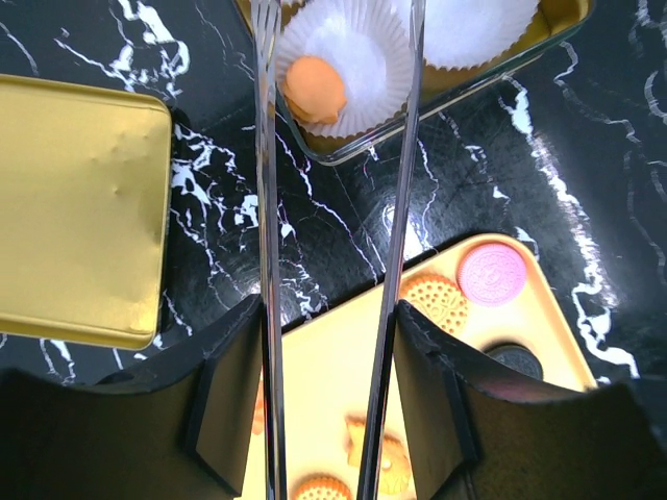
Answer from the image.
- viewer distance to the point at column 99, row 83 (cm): 27.4
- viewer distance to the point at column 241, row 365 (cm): 10.6
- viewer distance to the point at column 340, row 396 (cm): 29.8
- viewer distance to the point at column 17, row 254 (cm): 29.2
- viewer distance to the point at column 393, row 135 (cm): 27.2
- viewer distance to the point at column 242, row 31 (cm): 26.6
